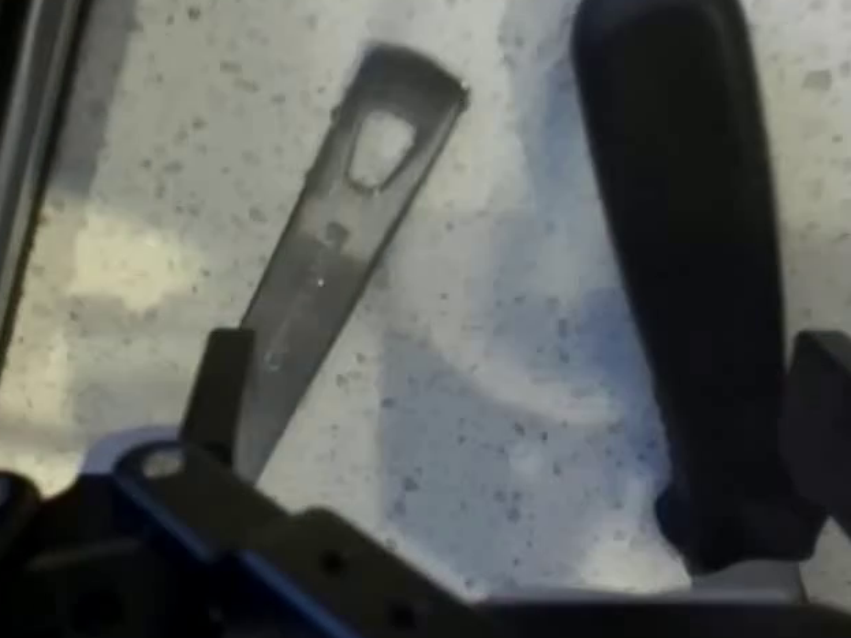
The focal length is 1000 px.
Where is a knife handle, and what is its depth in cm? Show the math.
Position in the image: (661, 30)
Edge pixels: (622, 274), (777, 249)
Size in the image = √((777 − 622)² + (274 − 249)²) = 157 px
Physical size ≈ 2.8 cm
Depth = focal length × physical size ÷ size in the image = 1000 × 2.8 ÷ 157 = 17.8 cm
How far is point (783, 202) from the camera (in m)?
0.194
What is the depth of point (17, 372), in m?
0.228
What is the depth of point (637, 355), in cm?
21.2
